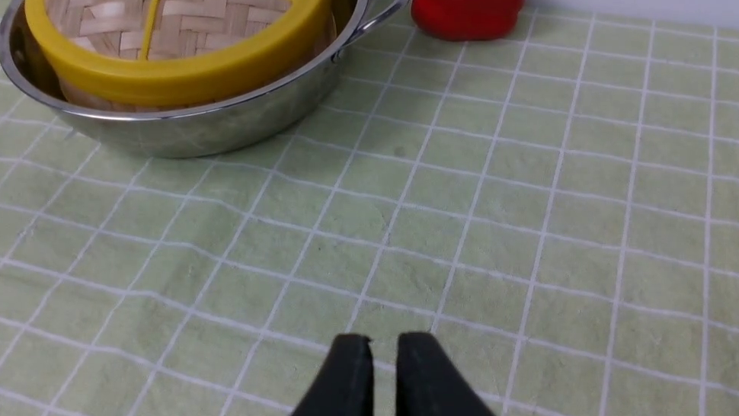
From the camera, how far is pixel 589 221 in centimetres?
45.2

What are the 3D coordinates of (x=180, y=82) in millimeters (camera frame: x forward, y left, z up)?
(450, 123, 82)

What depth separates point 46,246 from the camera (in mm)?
467

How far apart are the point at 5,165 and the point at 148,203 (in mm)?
128

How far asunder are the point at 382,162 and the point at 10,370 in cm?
27.2

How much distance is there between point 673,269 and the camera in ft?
1.39

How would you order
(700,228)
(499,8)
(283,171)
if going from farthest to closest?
(499,8) > (283,171) > (700,228)

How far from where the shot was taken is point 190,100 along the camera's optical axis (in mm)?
459

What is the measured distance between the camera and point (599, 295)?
1.359 ft

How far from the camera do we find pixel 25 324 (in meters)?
0.42

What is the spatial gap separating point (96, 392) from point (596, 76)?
0.42 meters

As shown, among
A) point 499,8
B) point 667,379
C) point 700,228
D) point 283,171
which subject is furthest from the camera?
point 499,8

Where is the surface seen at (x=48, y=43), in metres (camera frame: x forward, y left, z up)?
(0.471, 0.220, 0.112)

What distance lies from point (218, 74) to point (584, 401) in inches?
11.71

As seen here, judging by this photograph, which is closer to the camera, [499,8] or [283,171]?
[283,171]

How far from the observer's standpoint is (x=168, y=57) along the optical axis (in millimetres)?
456

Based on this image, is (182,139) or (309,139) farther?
(309,139)

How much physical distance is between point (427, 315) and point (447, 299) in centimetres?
1.7

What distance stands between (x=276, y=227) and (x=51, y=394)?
0.17 meters

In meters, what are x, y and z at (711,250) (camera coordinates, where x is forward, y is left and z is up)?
(0.431, -0.211, -0.026)

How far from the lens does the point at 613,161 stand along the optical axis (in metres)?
0.49

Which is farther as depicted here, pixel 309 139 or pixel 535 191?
pixel 309 139

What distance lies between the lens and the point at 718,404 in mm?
366
